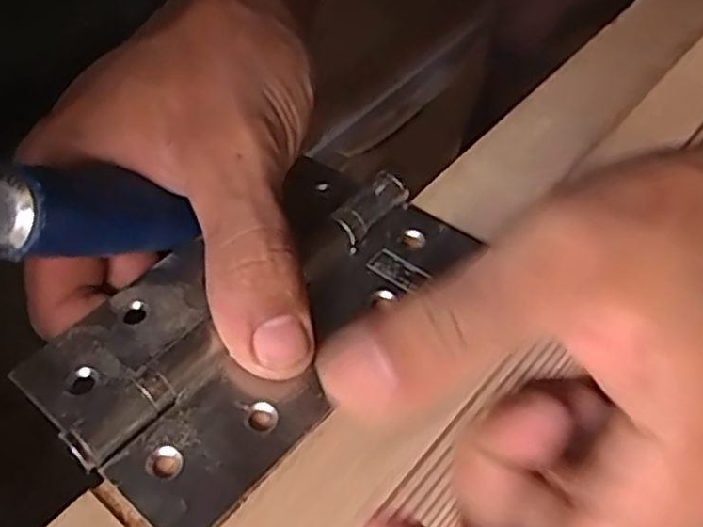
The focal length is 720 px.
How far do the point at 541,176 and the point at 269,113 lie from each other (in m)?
0.101

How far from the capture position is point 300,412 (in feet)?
0.603

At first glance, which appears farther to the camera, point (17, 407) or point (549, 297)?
point (17, 407)

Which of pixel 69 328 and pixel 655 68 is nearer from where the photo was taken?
pixel 69 328

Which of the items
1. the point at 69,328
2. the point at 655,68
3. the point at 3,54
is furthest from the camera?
the point at 3,54

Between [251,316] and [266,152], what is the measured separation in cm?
4.4

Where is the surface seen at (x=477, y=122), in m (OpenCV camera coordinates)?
(0.096, -0.113, 0.594)

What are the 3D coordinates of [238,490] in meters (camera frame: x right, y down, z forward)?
(-0.027, 0.053, 0.168)

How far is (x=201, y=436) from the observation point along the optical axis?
0.582ft

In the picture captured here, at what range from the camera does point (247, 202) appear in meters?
0.185

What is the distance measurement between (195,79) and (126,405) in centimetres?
9.0

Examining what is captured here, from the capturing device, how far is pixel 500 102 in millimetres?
591

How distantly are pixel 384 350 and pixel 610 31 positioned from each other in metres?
0.208

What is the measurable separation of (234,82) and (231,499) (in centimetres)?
10.9

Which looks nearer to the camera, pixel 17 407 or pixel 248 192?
pixel 248 192

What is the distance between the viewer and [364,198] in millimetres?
227

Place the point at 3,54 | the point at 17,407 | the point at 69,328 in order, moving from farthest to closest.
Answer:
the point at 3,54 → the point at 17,407 → the point at 69,328

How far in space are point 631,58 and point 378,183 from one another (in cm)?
12.8

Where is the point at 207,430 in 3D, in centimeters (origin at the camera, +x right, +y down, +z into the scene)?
(-3.7, 4.2, 17.8)

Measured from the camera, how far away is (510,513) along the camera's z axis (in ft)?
0.625

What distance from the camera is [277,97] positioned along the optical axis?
20.1cm

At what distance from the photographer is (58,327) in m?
0.201

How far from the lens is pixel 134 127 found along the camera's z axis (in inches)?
7.63
